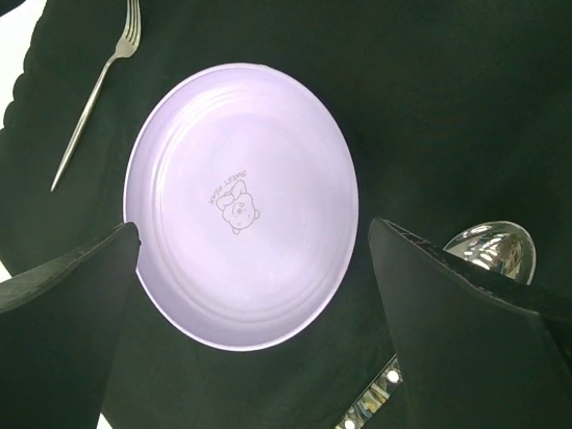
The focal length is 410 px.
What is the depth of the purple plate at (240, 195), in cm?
28.2
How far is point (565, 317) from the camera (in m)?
0.063
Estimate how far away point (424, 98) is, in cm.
23.8
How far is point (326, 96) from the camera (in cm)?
27.1
